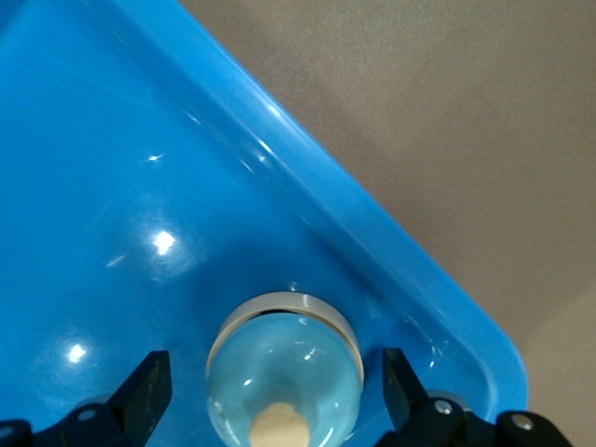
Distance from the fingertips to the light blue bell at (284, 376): 4 cm.
